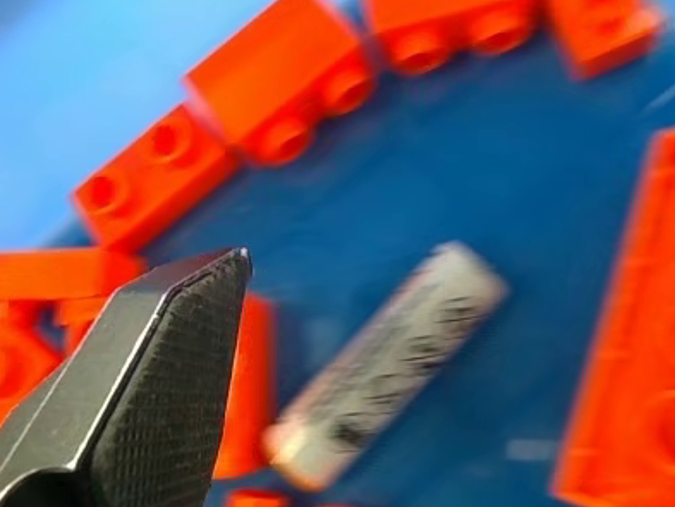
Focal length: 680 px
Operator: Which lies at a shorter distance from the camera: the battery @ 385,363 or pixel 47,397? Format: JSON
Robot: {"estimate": "pixel 47,397"}
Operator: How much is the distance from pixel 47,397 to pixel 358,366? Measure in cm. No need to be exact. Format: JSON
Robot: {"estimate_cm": 7}
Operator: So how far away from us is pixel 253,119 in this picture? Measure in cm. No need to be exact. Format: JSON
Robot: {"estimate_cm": 14}
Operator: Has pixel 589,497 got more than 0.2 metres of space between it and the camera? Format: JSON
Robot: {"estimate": false}
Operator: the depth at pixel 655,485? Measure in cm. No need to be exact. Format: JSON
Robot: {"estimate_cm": 10}
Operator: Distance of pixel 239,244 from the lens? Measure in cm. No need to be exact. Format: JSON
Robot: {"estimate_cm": 15}
